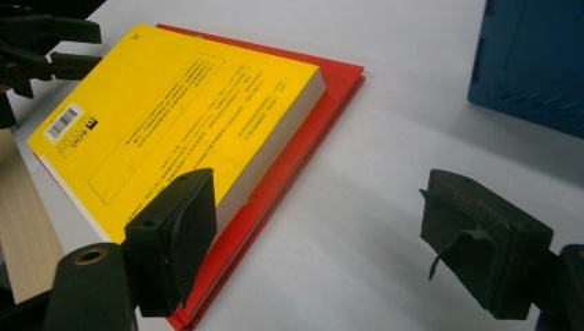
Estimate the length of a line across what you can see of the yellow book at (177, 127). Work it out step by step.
Physical span ≈ 14.5 cm
Endpoints: (89, 222), (249, 50)
Span in pixels = √((249 − 89)² + (222 − 50)²) = 235 px
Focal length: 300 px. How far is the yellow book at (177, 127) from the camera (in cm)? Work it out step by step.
Depth = focal length × physical span / span in pixels = 300 × 14.5 / 235 = 18.5 cm
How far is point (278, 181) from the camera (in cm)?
16.3
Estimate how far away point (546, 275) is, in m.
0.063
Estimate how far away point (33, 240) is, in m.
0.262
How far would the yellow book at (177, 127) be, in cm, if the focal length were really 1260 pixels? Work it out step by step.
Depth = focal length × physical span / span in pixels = 1260 × 14.5 / 235 = 77.7 cm
